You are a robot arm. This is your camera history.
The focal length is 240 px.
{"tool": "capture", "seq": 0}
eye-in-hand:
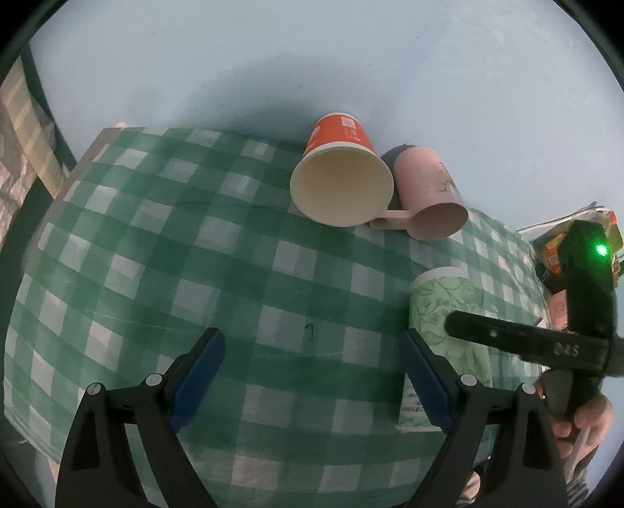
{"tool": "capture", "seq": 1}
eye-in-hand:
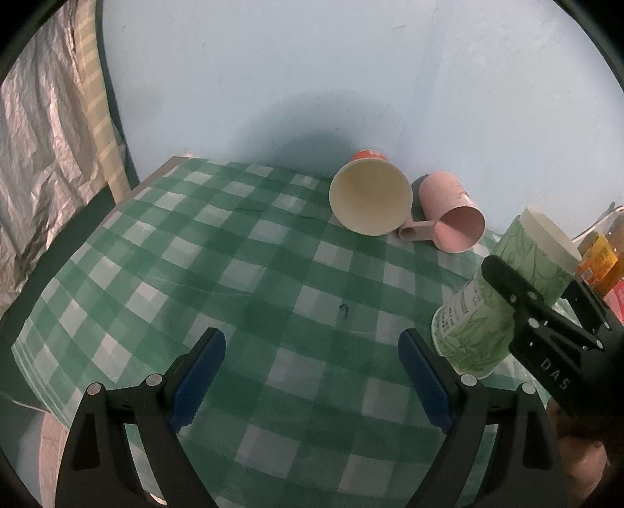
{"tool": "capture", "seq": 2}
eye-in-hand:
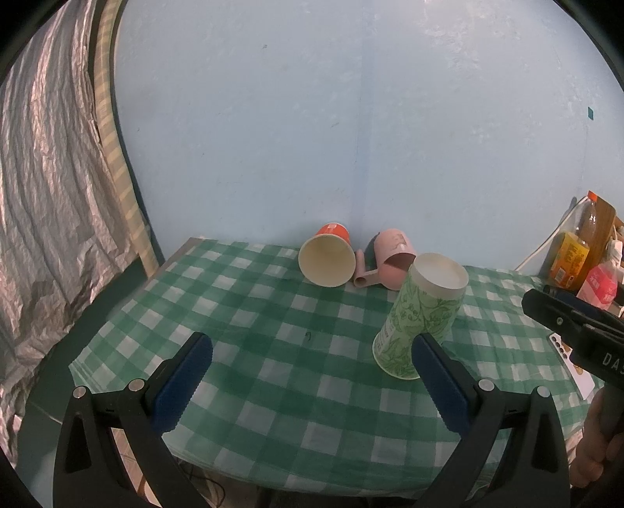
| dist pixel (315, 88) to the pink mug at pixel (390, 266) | 0.325 m. |
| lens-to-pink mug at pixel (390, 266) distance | 0.383 m. |
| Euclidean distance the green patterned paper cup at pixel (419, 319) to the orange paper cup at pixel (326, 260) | 0.194 m. |
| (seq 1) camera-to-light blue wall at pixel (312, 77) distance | 0.242 m. |
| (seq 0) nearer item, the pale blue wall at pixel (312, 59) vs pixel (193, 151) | The pale blue wall at pixel (312, 59). |
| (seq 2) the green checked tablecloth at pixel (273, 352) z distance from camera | 0.283 m. |
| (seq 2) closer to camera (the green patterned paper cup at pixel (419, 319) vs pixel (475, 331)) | The green patterned paper cup at pixel (419, 319). |
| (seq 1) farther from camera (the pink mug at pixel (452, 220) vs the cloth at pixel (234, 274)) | The pink mug. |
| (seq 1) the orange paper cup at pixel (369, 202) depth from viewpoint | 0.250 m. |
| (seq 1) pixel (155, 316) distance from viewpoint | 0.167 m. |
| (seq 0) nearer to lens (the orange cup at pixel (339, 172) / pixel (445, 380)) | Pixel (445, 380). |
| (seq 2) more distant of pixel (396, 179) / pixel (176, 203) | Pixel (176, 203). |
